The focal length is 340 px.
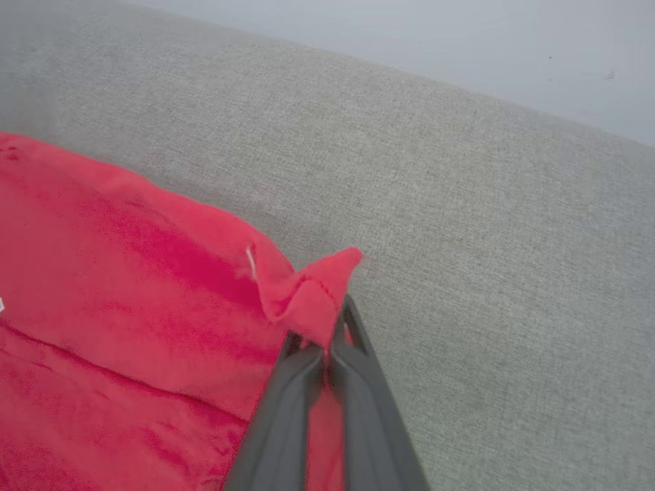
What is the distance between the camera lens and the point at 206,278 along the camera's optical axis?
18.3 centimetres

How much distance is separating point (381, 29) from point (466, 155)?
0.26 metres

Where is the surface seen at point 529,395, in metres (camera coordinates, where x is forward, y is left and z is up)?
(0.184, -0.111, -0.082)

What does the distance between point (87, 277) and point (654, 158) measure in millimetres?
414

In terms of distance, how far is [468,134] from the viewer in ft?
0.84

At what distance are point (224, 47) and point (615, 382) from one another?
1.231 ft

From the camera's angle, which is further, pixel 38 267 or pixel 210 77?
pixel 210 77

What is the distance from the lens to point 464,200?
0.23 meters

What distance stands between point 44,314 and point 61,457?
0.247 feet

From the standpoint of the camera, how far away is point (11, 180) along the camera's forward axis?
20.1 cm

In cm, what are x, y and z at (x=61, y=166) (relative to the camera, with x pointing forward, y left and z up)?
(20.1, 16.6, 5.0)

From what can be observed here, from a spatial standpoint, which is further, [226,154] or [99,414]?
[226,154]

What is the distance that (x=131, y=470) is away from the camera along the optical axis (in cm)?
14.6

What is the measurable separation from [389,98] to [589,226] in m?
0.17

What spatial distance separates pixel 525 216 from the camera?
0.23 metres

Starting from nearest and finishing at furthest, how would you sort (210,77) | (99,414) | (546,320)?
(99,414) < (546,320) < (210,77)

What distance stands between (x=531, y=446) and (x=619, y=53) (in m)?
0.41

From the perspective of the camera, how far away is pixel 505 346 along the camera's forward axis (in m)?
0.19

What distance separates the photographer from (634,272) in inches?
8.57

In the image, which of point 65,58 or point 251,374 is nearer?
point 251,374

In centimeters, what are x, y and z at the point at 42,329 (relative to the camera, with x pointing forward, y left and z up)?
(17.4, 15.6, -4.6)

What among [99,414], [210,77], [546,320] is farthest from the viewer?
[210,77]

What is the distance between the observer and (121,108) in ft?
0.84
